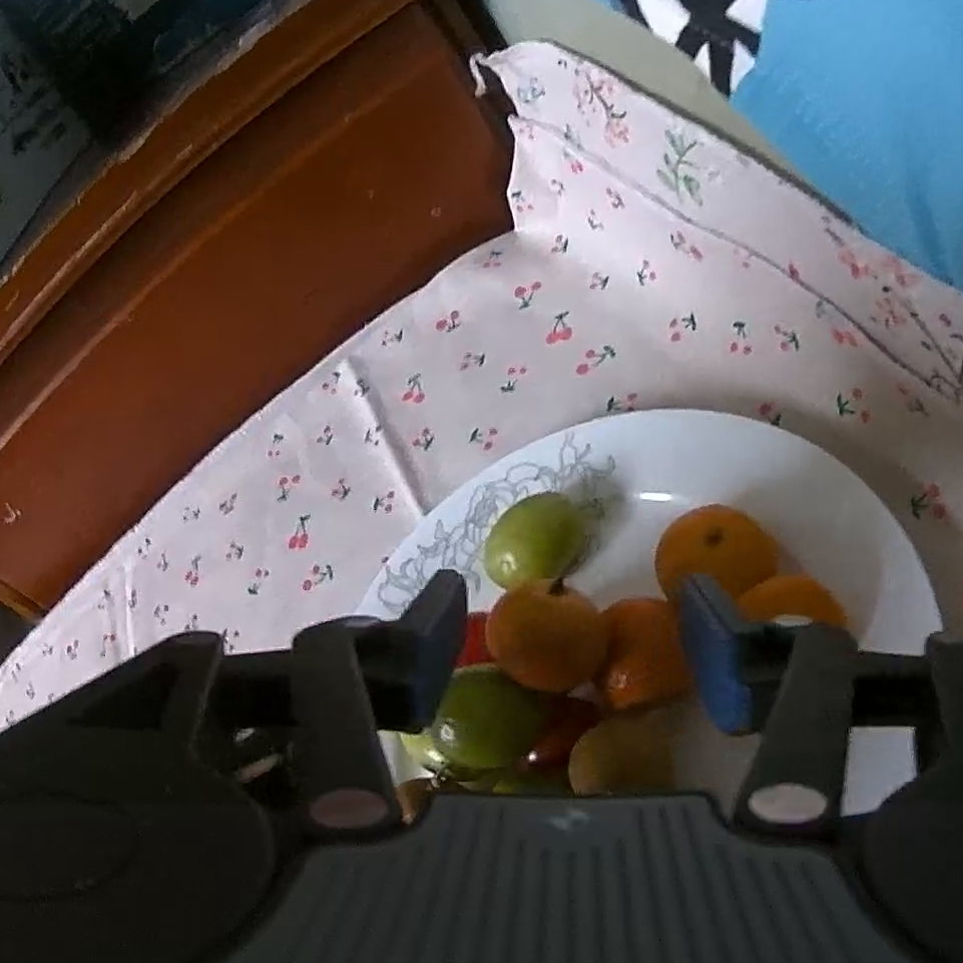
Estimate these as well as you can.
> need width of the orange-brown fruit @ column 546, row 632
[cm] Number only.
3.1
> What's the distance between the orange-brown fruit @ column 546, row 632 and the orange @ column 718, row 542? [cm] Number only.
5.5
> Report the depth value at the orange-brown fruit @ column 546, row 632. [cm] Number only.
18.4
